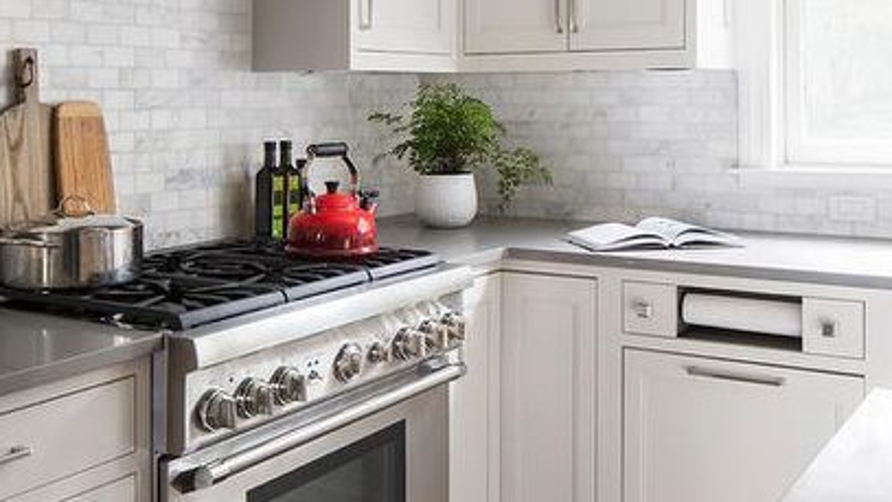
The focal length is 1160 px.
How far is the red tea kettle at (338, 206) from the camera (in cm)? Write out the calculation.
Edges: (332, 142), (332, 255)
Actual size ≈ 27.0 cm
Size in pixels = 255 − 142 = 113 px
Depth = focal length × actual size ÷ size in pixels = 1160 × 27.0 ÷ 113 = 277.2 cm
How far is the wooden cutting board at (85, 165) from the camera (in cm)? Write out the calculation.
Edges: (80, 100), (87, 214)
Actual size ≈ 25.7 cm
Size in pixels = √((87 − 80)² + (214 − 100)²) = 114 px
Depth = focal length × actual size ÷ size in pixels = 1160 × 25.7 ÷ 114 = 261.5 cm
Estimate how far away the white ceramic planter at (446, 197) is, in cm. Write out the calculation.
Edges: (415, 200), (477, 200)
Actual size ≈ 18.7 cm
Size in pixels = 477 − 415 = 62 px
Depth = focal length × actual size ÷ size in pixels = 1160 × 18.7 ÷ 62 = 349.9 cm
